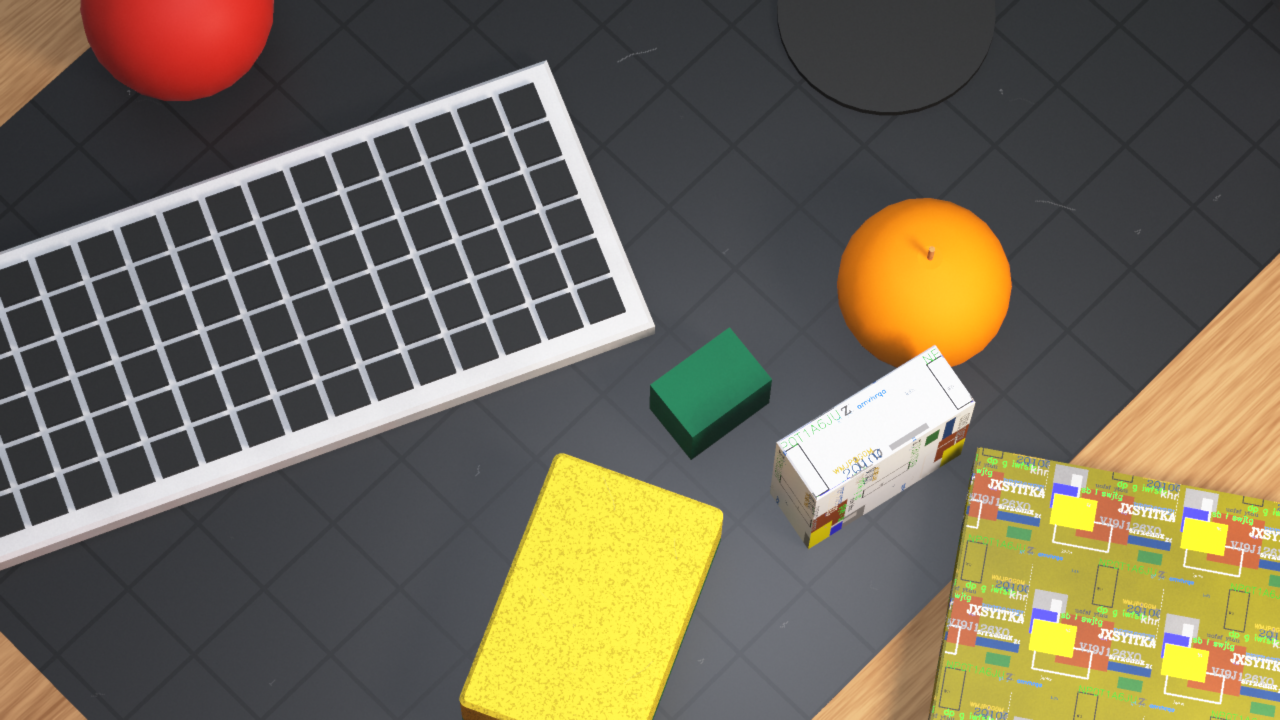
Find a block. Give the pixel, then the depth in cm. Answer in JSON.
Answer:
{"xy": [710, 393], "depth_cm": 166.7}

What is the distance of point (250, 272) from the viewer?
5.571ft

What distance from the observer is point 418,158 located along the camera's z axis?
171.5cm

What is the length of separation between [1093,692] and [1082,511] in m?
0.076

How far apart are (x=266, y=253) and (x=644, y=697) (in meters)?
0.256

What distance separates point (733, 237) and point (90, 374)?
0.915 feet

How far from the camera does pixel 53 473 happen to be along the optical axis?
1.672 m

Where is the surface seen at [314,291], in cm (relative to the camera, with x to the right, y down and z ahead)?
(-13.7, -2.9, 169.9)

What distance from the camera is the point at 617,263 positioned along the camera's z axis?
1.704 meters

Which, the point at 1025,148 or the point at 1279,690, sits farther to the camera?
the point at 1025,148

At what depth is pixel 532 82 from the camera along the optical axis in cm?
172.7

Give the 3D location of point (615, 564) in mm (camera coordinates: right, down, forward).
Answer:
(-10, 83, 1638)

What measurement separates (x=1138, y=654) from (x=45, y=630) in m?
0.450

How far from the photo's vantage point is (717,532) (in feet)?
5.397

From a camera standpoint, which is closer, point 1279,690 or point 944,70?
point 1279,690

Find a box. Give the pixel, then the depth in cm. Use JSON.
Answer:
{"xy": [871, 446], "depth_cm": 161.7}

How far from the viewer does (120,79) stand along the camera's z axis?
5.597 ft

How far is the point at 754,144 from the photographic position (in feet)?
5.698
